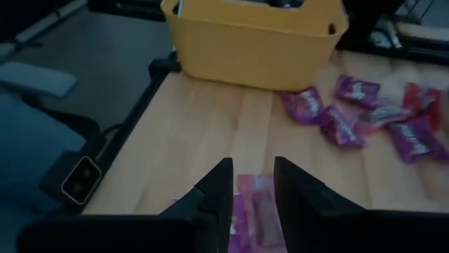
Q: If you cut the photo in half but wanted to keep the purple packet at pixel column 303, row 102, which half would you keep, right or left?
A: right
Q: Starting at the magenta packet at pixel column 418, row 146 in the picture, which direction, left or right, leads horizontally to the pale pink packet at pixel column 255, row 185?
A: left
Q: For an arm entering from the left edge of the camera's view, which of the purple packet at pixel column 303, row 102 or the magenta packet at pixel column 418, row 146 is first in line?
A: the purple packet
